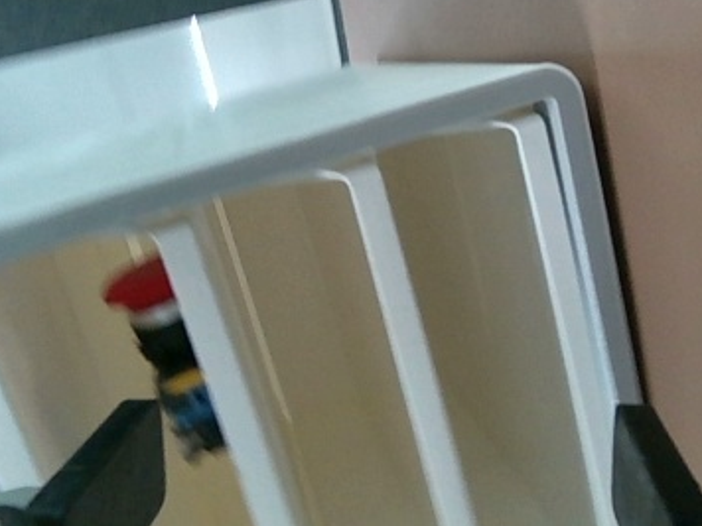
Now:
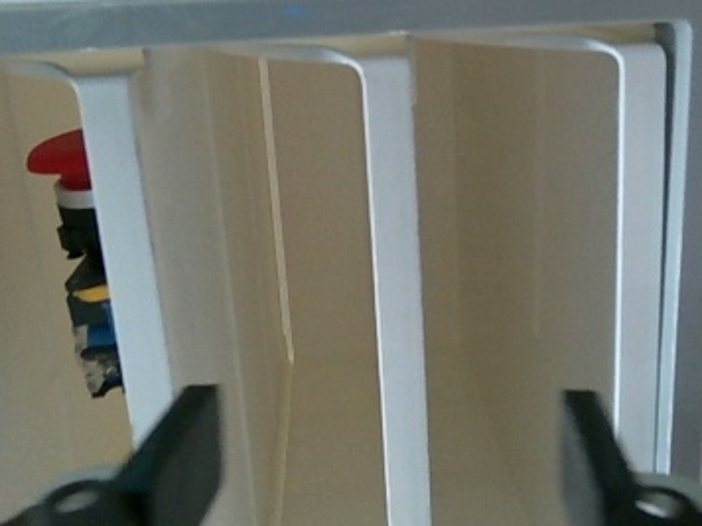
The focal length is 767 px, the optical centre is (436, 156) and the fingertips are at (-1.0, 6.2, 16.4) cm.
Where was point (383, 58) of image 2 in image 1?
[359, 167]
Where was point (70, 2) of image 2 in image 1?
[149, 179]
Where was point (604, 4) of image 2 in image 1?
[499, 98]
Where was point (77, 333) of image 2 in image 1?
[167, 417]
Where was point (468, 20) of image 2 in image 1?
[412, 128]
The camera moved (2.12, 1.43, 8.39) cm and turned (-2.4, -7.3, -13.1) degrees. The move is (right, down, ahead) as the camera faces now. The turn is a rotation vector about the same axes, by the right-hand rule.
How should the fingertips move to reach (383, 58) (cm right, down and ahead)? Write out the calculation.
Match in image 1: (359, 167)
Lens distortion: small
With the camera's turn undone = (359, 167) rotated by (2.4, 7.3, 13.1) degrees = (459, 129)
Disparity in x = 459 - 383 = 76 px
Pixels from centre = 459 - 436 = 23 px
Depth = (focal length · move right - pixels from centre · move ahead) / disparity = (767 · 2.12 - 23 · 8.39) / 76 = (1626.04 - 192.97) / 76 = 1433.07 / 76 = 18.9 cm
Right of the camera = (x - centre x) · depth / focal length = (383 - 436) · 18.9 / 767 = -1.3 cm
Down from the camera = (y - centre y) · depth / focal length = (58 - 156) · 18.9 / 767 = -2.4 cm
From the fingertips = (right, down, depth) - fingertips = (-1.3, -2.4, 18.9) - (-1.0, 6.2, 16.4) = (-0.3, -8.6, 2.5) cm
Would closing now pinch that exact spot? no
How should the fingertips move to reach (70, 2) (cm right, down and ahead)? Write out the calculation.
Match in image 1: (149, 179)
Lens distortion: small
With the camera's turn undone = (149, 179) rotated by (2.4, 7.3, 13.1) degrees = (261, 94)
Disparity in x = 261 - 70 = 191 px
Pixels from centre = 261 - 436 = -175 px
Depth = (focal length · move right - pixels from centre · move ahead) / disparity = (767 · 2.12 - (-175) · 8.39) / 191 = (1626.04 - (-1468.25)) / 191 = 3094.29 / 191 = 16.2 cm
Right of the camera = (x - centre x) · depth / focal length = (70 - 436) · 16.2 / 767 = -7.7 cm
Down from the camera = (y - centre y) · depth / focal length = (2 - 156) · 16.2 / 767 = -3.3 cm
From the fingertips = (right, down, depth) - fingertips = (-7.7, -3.3, 16.2) - (-1.0, 6.2, 16.4) = (-6.7, -9.5, -0.2) cm
Would closing now pinch that exact spot? no
